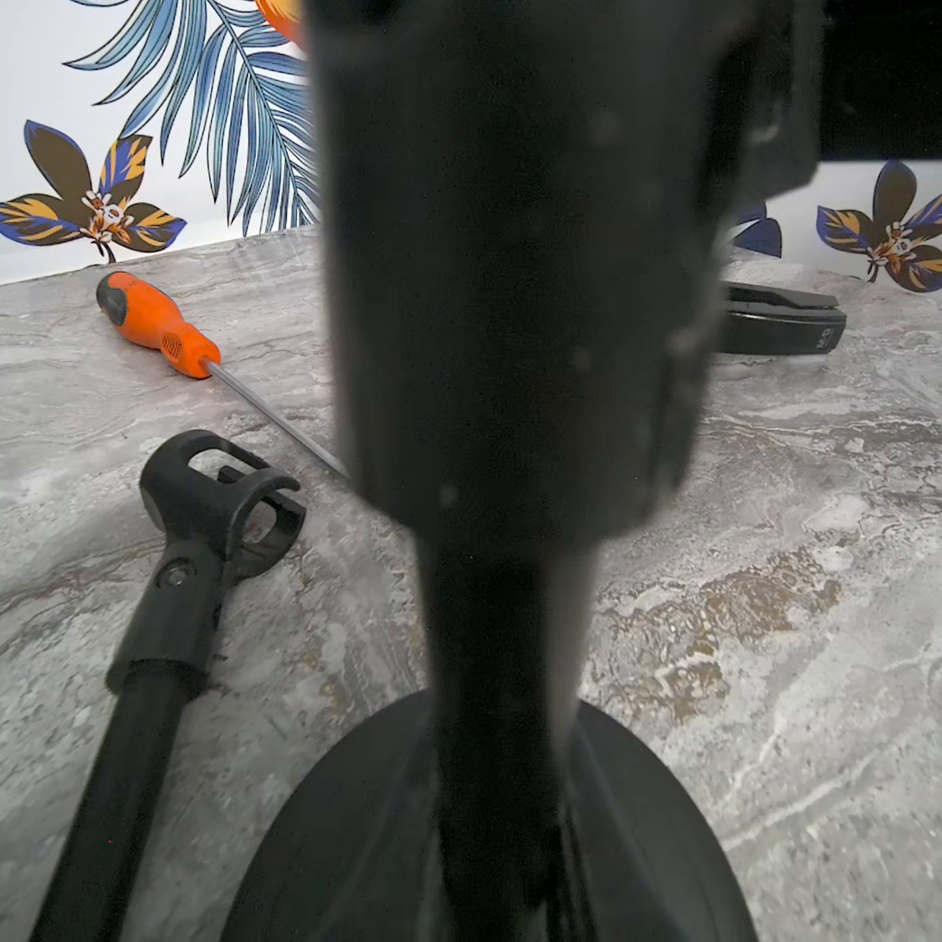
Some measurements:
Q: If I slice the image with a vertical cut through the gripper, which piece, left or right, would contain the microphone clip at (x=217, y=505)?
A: left
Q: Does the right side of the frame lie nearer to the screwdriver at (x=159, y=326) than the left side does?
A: no
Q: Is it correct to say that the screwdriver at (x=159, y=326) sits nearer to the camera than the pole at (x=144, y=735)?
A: no
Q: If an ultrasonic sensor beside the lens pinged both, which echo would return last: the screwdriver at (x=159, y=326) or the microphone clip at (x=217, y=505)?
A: the screwdriver
